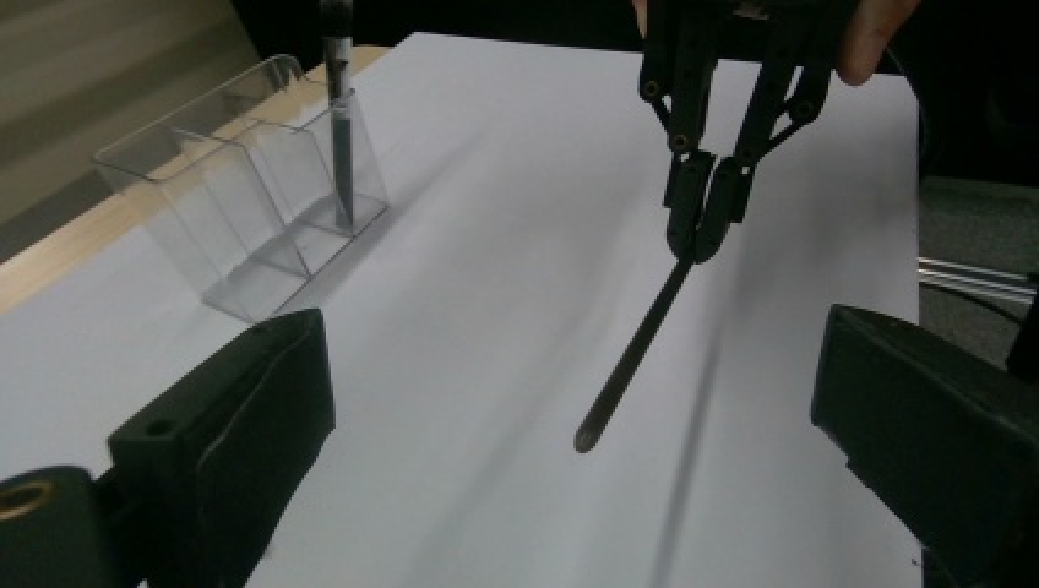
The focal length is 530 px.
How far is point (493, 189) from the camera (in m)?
0.38
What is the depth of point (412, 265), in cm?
33.0
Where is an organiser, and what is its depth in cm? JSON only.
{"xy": [221, 172], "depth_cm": 25.6}
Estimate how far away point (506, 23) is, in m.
1.03
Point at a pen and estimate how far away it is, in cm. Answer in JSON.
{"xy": [334, 42], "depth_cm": 29.6}
